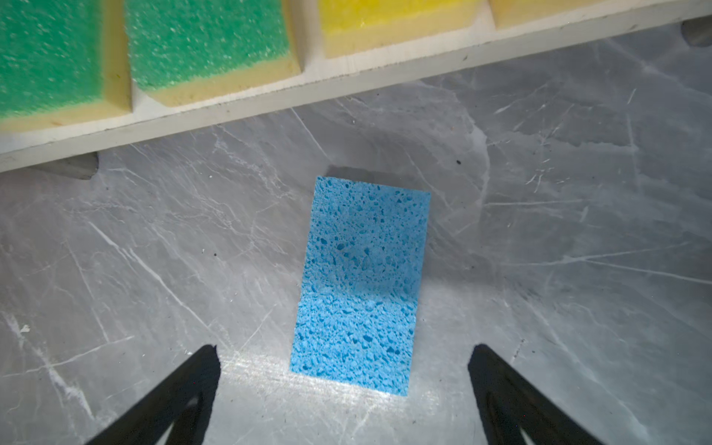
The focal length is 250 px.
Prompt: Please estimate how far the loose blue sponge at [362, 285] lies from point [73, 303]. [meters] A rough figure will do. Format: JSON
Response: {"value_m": 0.22}

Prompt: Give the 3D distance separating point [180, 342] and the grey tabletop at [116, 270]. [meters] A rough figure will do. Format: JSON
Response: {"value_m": 0.07}

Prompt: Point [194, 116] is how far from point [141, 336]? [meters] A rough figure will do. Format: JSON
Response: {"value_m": 0.16}

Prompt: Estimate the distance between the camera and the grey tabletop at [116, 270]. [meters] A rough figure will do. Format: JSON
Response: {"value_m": 0.19}

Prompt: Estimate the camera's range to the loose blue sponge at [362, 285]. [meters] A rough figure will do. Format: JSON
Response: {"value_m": 0.16}

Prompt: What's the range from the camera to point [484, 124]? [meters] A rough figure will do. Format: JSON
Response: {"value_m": 0.18}

